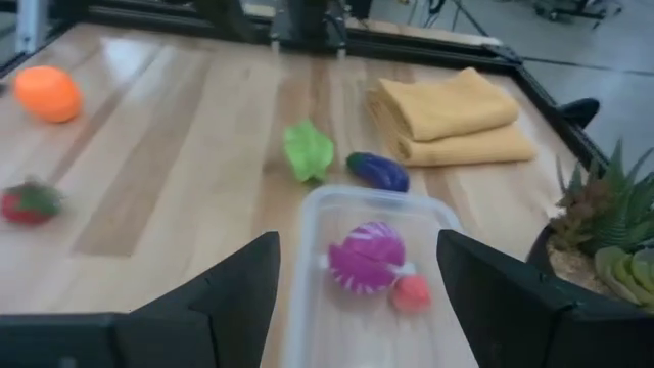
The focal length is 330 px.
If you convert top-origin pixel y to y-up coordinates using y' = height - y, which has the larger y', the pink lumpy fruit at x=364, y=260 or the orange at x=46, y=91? The orange.
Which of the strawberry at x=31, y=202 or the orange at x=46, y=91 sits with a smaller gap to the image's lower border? The strawberry.
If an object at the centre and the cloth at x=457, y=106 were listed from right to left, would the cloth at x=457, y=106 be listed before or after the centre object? Before.
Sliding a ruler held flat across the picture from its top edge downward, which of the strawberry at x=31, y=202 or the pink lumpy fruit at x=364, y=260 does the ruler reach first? The strawberry.
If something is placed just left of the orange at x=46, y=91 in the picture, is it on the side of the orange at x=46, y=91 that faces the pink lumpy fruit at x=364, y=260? No.
